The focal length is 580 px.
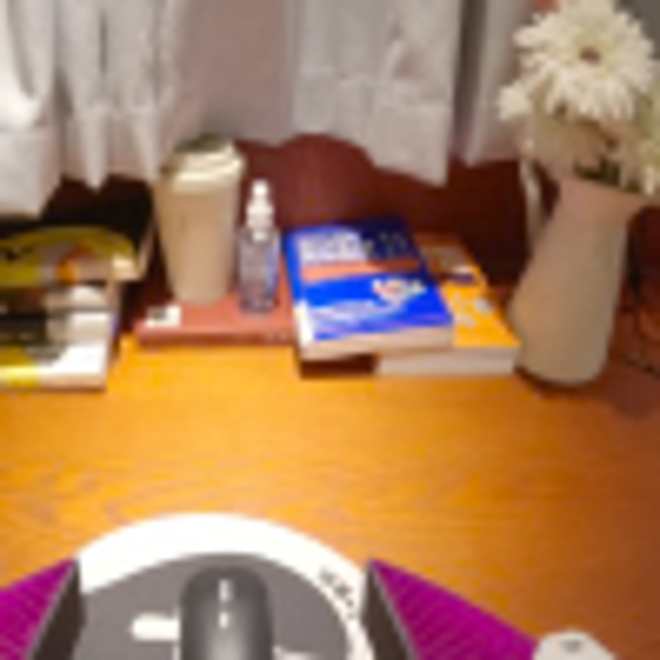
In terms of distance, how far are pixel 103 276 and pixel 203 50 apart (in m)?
0.233

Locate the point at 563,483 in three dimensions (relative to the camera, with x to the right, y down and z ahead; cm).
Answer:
(21.4, 13.2, 48.0)

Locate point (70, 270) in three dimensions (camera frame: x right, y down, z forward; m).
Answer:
(-0.247, -0.060, 0.519)

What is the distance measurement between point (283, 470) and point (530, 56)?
15.03 inches

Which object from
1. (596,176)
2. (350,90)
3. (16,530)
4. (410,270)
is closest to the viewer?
(16,530)

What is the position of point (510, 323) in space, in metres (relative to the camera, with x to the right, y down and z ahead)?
(0.193, -0.008, 0.602)

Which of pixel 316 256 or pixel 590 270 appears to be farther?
pixel 316 256

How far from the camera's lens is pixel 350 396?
0.544 metres

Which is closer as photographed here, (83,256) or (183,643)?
(183,643)

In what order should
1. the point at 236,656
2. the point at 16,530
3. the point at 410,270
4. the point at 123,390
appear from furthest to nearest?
the point at 410,270 → the point at 123,390 → the point at 16,530 → the point at 236,656

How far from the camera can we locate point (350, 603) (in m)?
0.374

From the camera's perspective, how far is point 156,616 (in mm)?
349

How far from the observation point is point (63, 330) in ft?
1.687

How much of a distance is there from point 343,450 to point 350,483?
36mm

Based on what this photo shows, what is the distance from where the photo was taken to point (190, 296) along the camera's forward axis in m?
0.593

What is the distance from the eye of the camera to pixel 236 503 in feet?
1.432

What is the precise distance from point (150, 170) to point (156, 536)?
294 millimetres

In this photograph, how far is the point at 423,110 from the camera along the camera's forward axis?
0.467 metres

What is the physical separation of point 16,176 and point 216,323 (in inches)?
10.09

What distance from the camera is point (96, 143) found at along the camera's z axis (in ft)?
1.373

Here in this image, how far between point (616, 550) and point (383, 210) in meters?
0.469

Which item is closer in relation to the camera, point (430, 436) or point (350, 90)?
point (430, 436)

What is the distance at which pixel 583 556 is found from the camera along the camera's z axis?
41.8 centimetres
